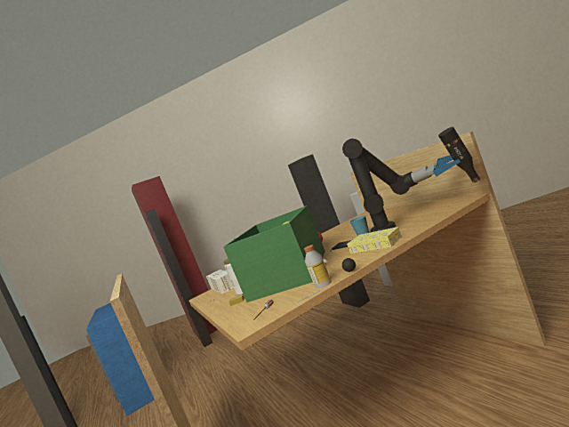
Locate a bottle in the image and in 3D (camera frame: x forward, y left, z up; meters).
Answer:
[459, 152], at (1.287, -0.653, 0.227)

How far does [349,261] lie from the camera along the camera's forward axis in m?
1.107

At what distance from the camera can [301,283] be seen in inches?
46.55

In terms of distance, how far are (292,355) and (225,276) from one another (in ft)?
3.333

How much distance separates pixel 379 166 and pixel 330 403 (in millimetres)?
1136

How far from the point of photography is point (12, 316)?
7.355 ft

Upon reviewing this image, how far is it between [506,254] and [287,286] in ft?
3.152

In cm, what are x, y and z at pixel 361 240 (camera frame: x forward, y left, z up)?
(129.1, -28.8, -10.2)

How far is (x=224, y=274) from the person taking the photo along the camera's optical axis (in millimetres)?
1551

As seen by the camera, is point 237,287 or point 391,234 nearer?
point 391,234

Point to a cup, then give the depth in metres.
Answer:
(360, 225), 1.490 metres

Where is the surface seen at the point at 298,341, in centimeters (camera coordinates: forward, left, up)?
(240.7, -9.6, -89.1)

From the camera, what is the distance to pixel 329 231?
1.948 metres

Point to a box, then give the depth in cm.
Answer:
(374, 240), 124.4 cm

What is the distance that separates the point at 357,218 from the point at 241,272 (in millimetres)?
614

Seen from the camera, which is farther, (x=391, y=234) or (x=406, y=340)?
(x=406, y=340)

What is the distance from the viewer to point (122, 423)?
2.245 metres

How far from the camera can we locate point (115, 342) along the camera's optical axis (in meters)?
2.326

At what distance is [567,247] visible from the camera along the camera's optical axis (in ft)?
7.220

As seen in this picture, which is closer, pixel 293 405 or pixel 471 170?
pixel 471 170
